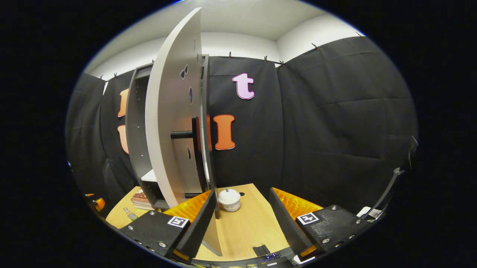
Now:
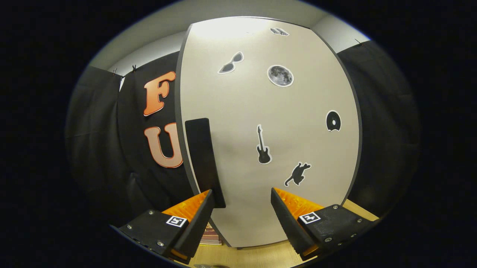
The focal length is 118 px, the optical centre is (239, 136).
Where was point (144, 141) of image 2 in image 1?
[117, 134]
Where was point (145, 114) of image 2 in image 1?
[119, 115]
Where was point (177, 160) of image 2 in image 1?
hidden
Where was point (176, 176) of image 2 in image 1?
hidden
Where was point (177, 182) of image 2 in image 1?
hidden
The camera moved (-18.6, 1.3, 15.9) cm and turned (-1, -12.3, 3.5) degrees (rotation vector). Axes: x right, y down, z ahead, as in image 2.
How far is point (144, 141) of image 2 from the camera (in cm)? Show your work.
In image 1: (117, 134)
Lens distortion: too large to triangulate
Estimated depth ≈ 58.3 cm
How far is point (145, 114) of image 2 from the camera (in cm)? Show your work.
In image 1: (119, 115)
Lens distortion: too large to triangulate
Estimated depth ≈ 56.3 cm
